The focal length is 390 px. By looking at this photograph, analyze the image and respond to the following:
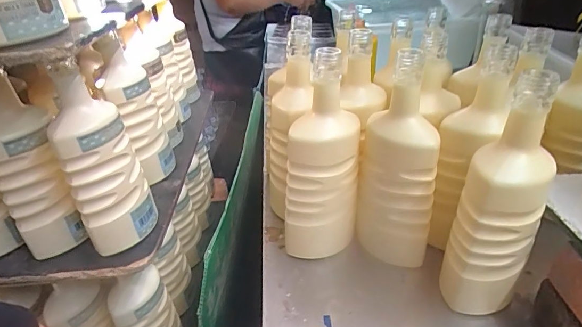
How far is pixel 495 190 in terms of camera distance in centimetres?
35.0

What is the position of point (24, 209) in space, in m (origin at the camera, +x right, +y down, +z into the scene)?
(-0.310, 0.054, 0.458)

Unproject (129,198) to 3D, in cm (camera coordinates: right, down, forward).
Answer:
(-19.8, 4.3, 48.1)

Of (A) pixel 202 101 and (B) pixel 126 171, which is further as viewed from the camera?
(A) pixel 202 101

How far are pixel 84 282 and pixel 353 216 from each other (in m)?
0.404

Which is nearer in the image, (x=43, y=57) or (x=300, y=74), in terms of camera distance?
(x=43, y=57)

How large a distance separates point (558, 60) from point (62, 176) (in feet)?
2.338

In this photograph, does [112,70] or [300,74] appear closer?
[300,74]

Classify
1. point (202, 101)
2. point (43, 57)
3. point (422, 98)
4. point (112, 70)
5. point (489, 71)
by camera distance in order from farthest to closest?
point (202, 101) > point (112, 70) > point (422, 98) > point (489, 71) > point (43, 57)

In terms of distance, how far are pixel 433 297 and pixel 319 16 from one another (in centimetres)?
82.0

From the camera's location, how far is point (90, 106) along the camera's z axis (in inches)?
17.17

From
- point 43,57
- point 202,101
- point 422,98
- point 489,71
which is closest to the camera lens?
point 43,57

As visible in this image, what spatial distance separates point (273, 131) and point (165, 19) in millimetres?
411

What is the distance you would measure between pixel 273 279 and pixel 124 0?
0.426m

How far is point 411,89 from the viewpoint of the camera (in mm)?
412

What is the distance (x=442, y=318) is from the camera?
430mm

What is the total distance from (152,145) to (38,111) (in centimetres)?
15.8

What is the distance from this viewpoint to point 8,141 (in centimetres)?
42.0

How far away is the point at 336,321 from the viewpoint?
42.2cm

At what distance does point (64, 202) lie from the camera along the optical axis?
47.7 centimetres

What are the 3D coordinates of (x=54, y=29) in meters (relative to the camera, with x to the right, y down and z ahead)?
(-0.228, -0.129, 0.377)

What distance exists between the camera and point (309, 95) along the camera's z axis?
47.9 cm

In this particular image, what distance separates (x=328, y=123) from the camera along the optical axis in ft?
1.359
